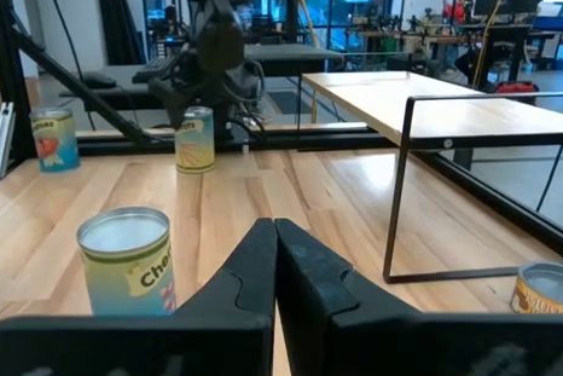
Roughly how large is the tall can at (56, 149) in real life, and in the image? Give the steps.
Actual size: about 10.5 cm
Opposite edges: (51, 109), (60, 171)
Size in the image = sqrt((60 - 51)^2 + (171 - 109)^2) = 63 px
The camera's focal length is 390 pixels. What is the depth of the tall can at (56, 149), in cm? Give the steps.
Depth = focal length * actual size / size in the image = 390 * 10.5 / 63 = 65.0 cm
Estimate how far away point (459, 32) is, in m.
3.99
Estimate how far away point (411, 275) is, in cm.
38.1
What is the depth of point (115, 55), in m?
4.56
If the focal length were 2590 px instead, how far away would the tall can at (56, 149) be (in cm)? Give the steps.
Depth = focal length * actual size / size in the image = 2590 * 10.5 / 63 = 431.7 cm
